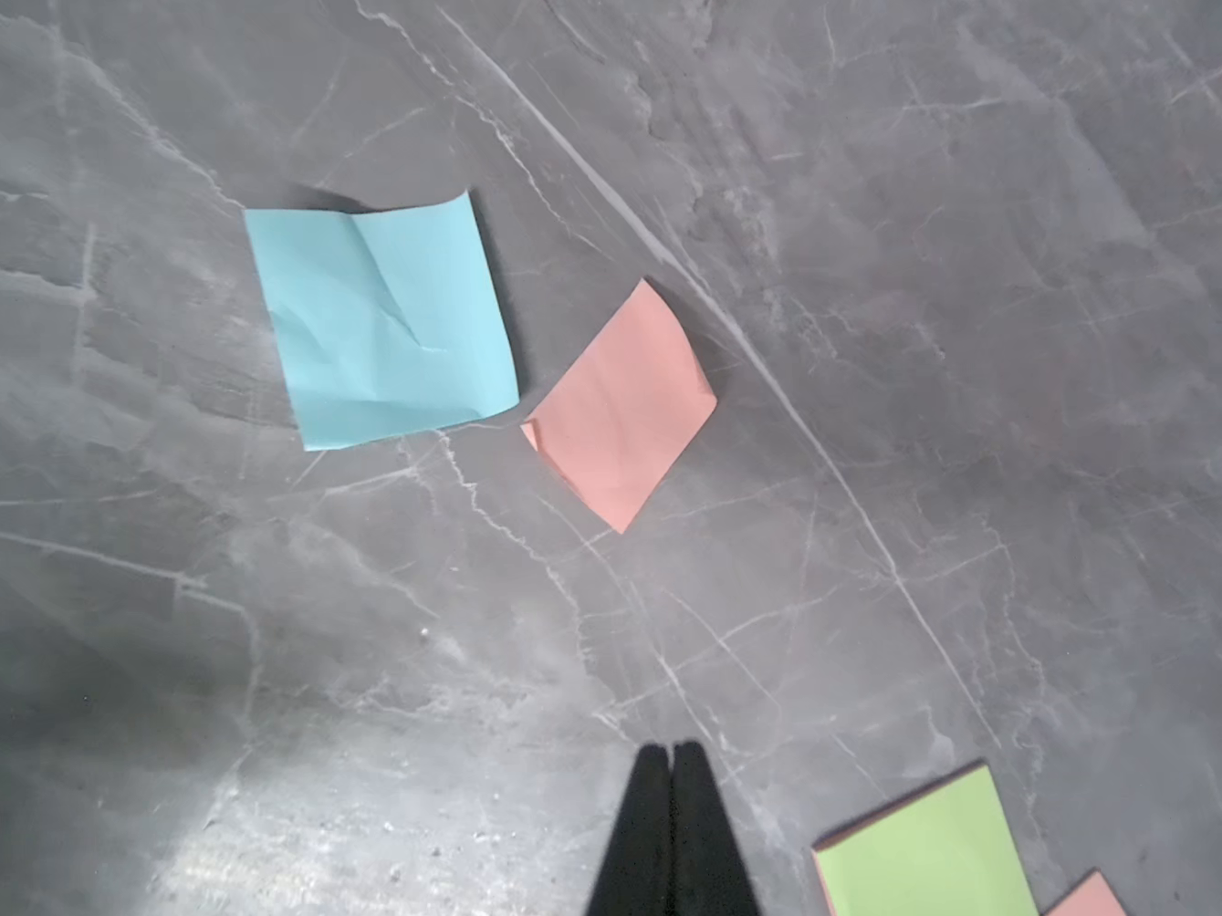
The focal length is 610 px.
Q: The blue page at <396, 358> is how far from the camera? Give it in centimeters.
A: Roughly 21.8 centimeters.
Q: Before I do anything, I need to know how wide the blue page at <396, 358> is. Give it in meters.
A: Something like 0.073 meters.
